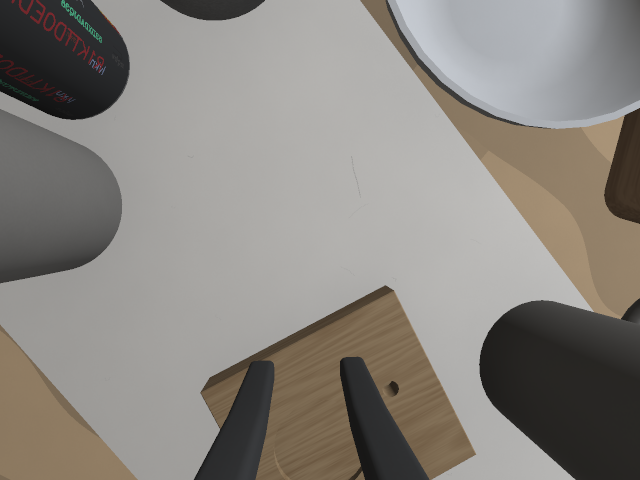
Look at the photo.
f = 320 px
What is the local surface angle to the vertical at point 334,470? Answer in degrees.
90
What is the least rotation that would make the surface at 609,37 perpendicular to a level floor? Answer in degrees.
53
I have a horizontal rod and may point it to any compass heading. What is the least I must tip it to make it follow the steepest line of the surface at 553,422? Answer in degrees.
90
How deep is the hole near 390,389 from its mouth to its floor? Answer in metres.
0.011
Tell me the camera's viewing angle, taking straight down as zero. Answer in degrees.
4
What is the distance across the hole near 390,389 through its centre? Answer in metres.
0.008
